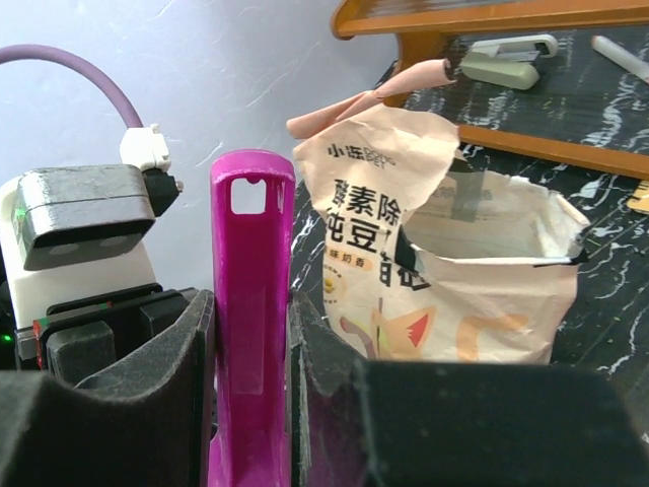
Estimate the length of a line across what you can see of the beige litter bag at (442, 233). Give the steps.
True span ≈ 18.1 cm
Endpoints: (326, 230), (574, 238)
Span in pixels = √((574 - 326)² + (238 - 230)²) = 248 px
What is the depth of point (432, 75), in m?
0.240
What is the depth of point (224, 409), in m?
0.144
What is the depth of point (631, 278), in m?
0.356
